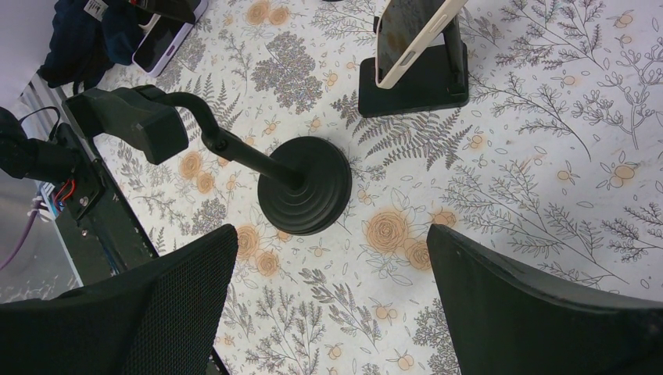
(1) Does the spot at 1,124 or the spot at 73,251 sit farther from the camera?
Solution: spot at 73,251
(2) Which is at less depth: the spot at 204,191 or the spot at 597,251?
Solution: spot at 597,251
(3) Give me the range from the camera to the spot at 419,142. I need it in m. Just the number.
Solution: 0.346
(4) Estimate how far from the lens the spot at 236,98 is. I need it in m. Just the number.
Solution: 0.459
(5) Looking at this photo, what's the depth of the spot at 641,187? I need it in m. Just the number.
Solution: 0.266
